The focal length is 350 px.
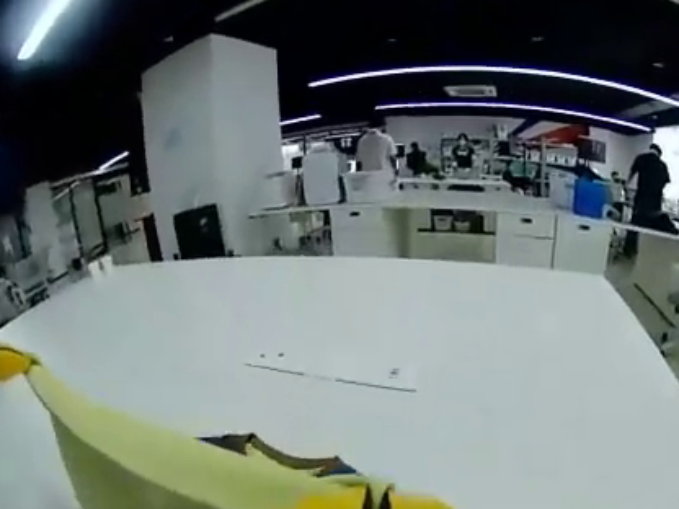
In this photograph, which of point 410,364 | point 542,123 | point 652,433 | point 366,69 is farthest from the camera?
point 542,123

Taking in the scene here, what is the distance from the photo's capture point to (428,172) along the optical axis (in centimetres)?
535.1

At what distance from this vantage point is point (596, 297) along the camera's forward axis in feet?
2.15

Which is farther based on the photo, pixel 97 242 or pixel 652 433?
pixel 97 242

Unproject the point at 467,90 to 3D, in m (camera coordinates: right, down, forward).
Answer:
(2.127, -3.027, 5.330)

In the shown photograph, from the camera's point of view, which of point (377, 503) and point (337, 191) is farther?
point (337, 191)

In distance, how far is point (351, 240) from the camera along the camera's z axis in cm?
245.0

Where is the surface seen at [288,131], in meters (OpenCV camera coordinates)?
(-1.046, -2.511, 6.582)

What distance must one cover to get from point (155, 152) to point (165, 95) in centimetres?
56.1

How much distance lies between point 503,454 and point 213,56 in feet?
10.63

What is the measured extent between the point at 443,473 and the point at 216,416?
12.28 inches

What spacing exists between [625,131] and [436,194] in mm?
5133

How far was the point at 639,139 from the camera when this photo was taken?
423.2 centimetres

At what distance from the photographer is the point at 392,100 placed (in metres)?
5.89

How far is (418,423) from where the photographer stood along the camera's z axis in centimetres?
36.9

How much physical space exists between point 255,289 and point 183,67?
2.78m

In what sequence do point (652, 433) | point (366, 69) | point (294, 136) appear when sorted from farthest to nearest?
point (294, 136) > point (366, 69) > point (652, 433)

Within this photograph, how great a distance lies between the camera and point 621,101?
4101 millimetres

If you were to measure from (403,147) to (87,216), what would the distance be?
590.8 cm

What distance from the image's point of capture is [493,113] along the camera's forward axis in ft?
18.01

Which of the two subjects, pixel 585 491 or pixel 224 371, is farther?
pixel 224 371

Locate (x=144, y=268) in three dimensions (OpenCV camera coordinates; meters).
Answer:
(-0.926, 0.020, 1.454)

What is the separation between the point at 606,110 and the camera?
4501mm
